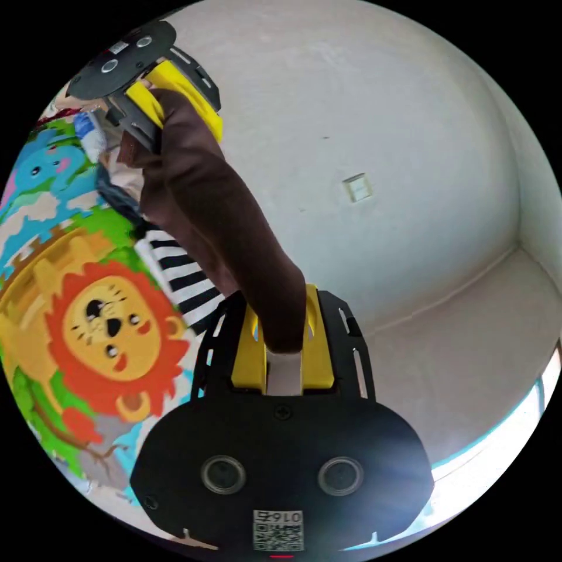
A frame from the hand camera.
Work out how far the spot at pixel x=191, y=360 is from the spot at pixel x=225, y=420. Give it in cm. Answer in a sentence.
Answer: The distance is about 53.1cm.
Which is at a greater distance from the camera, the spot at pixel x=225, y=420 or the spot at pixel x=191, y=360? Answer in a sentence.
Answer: My answer is the spot at pixel x=191, y=360.
